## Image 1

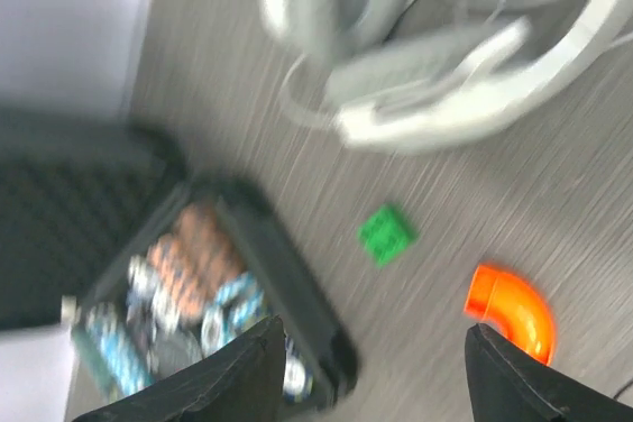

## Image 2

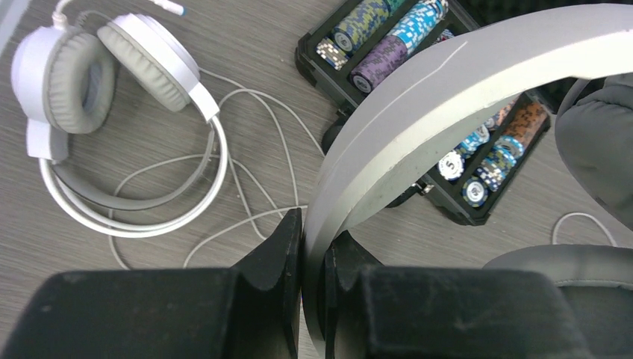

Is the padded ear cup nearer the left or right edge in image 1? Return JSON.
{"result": "right"}
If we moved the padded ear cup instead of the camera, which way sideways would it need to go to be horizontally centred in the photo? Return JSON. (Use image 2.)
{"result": "right"}
